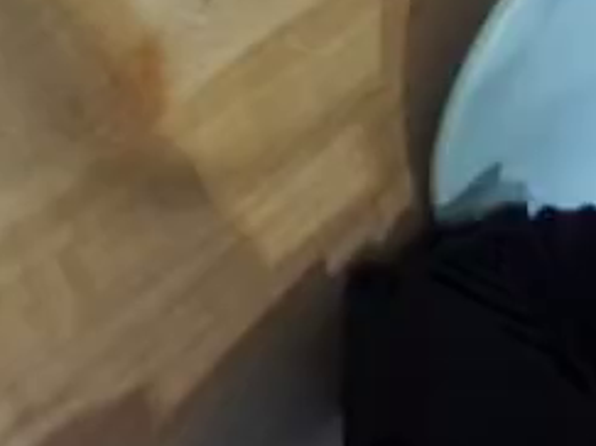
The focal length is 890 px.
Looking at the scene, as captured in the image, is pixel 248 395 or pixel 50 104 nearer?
pixel 50 104

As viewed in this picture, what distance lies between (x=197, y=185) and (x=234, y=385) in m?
0.04

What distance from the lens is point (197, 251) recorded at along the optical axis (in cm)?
12.9

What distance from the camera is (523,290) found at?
16.5 cm

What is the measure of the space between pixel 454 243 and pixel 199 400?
2.55 inches

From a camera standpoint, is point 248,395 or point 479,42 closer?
point 248,395

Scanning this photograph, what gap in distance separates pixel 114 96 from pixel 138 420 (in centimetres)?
4.7

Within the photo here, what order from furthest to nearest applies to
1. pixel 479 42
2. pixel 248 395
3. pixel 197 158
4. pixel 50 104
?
pixel 479 42, pixel 248 395, pixel 197 158, pixel 50 104

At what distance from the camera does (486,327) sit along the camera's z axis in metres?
0.15

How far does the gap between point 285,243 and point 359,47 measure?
0.04 metres

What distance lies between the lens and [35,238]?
10.5 centimetres

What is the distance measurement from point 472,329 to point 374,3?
5.8cm

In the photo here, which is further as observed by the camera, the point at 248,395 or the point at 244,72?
the point at 248,395

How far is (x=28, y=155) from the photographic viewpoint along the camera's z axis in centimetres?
10.1

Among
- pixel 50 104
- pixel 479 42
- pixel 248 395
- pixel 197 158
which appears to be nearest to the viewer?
pixel 50 104

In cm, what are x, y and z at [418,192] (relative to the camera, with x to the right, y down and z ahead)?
(2.4, -0.6, 17.4)

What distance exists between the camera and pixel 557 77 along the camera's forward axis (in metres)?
0.18

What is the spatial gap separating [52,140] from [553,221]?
10.9 centimetres

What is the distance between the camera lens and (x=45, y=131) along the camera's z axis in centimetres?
10.2

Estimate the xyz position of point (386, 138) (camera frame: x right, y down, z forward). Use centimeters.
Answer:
(1.7, -1.6, 16.6)

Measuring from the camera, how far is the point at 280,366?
0.15 metres

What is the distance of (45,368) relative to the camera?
111 mm

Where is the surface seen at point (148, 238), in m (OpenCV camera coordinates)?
(-0.020, 0.002, 0.120)
